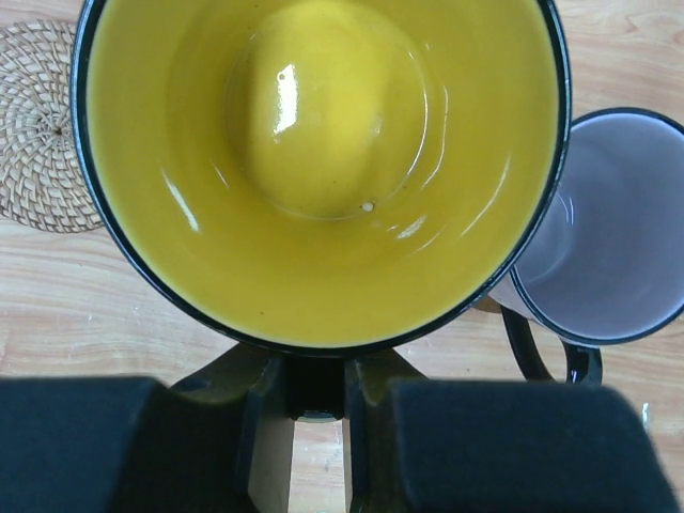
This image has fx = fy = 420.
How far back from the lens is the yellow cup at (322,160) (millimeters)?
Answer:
140 millimeters
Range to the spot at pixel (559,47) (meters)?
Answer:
0.079 meters
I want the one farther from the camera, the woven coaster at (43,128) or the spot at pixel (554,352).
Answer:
The spot at pixel (554,352)
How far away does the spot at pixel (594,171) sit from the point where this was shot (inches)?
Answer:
7.9 inches
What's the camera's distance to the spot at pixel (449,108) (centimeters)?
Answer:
12.1 centimeters
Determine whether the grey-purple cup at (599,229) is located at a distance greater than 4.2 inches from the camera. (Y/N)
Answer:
Y
